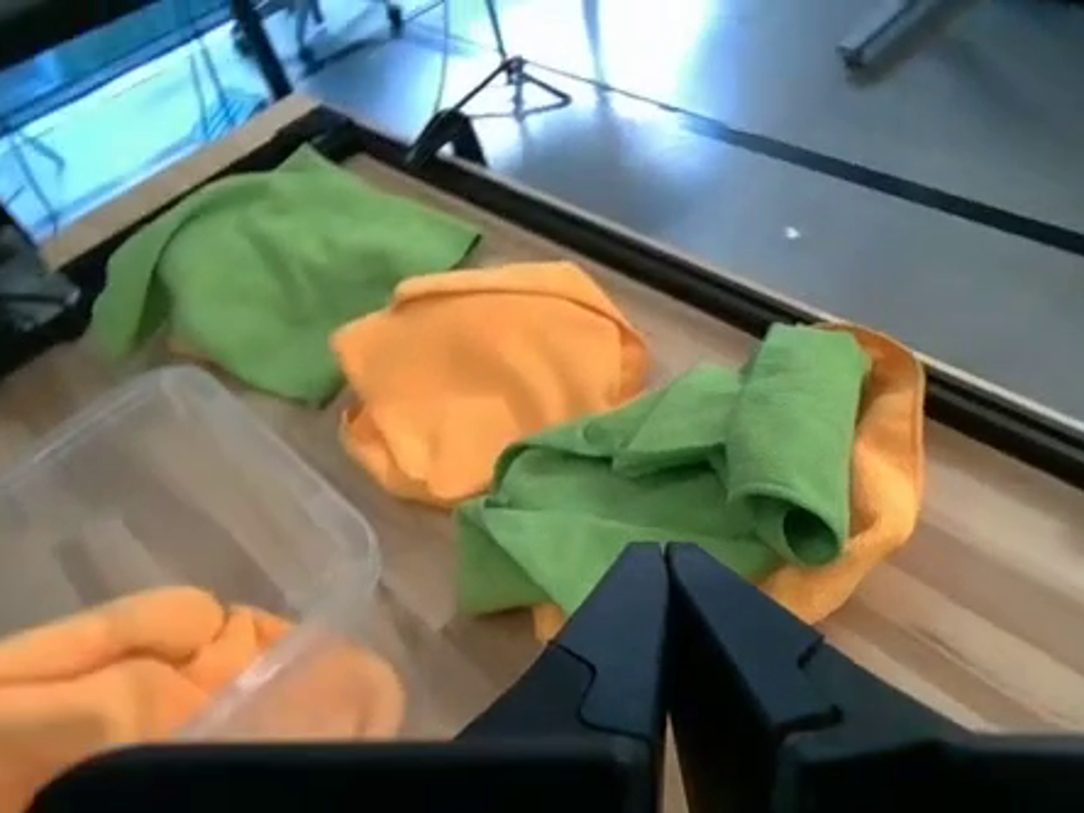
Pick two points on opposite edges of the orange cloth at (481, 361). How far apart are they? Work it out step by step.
Physical span ≈ 18.7 cm
Edge pixels: (347, 446), (598, 289)
Span in pixels = √((598 - 347)² + (446 - 289)²) = 296 px
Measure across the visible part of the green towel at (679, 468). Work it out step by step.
Physical span ≈ 19.6 cm
Edge pixels: (458, 512), (853, 435)
Span in pixels = √((853 - 458)² + (512 - 435)²) = 402 px
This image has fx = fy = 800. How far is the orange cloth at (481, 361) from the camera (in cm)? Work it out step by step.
Depth = focal length × physical span / span in pixels = 800 × 18.7 / 296 = 50.5 cm
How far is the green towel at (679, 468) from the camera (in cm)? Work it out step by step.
Depth = focal length × physical span / span in pixels = 800 × 19.6 / 402 = 39.0 cm
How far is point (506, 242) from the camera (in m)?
0.64
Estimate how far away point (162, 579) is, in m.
0.48
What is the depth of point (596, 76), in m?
2.67
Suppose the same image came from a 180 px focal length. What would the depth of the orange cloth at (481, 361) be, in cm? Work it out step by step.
Depth = focal length × physical span / span in pixels = 180 × 18.7 / 296 = 11.4 cm
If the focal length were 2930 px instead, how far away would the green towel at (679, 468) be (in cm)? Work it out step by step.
Depth = focal length × physical span / span in pixels = 2930 × 19.6 / 402 = 142.9 cm
